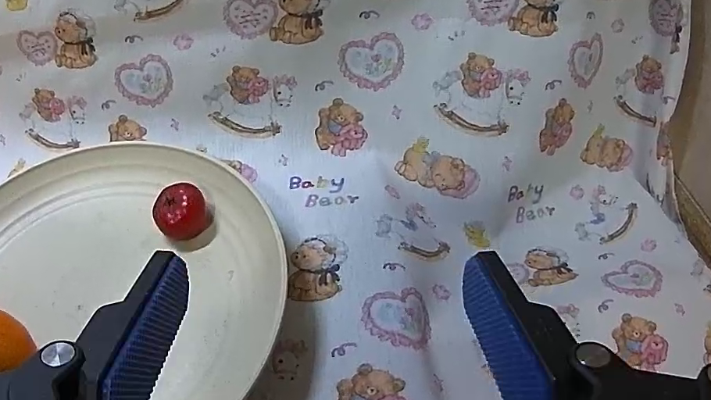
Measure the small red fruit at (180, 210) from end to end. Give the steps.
Physical span ≈ 2.9 cm
Edges: (167, 186), (195, 238)
Span in the image = √((195 - 167)² + (238 - 186)²) = 59 px
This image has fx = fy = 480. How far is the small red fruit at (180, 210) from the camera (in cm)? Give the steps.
Distance from the camera = focal length × physical span / span in the image = 480 × 2.9 / 59 = 23.6 cm
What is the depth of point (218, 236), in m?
0.226
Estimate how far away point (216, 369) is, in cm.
16.6
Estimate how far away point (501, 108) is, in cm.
25.4
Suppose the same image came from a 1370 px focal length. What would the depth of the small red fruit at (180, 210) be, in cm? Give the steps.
Distance from the camera = focal length × physical span / span in the image = 1370 × 2.9 / 59 = 67.3 cm
